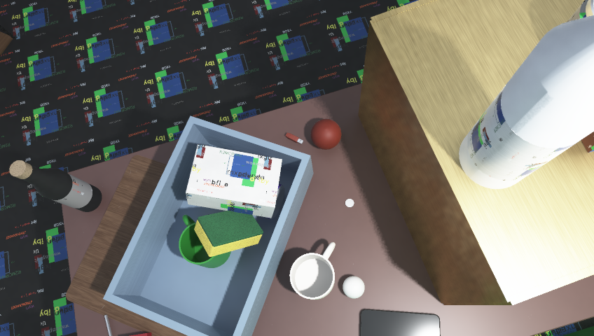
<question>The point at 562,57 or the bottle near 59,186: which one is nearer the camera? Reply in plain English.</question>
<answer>Checking the point at 562,57 against the bottle near 59,186, the one with less depth is the point at 562,57.</answer>
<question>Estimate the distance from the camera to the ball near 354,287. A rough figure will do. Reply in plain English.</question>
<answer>From where the picture was taken, the ball near 354,287 is about 83 centimetres away.</answer>
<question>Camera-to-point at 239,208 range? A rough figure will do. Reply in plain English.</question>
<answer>The point at 239,208 appears at a camera distance of 81 centimetres.</answer>
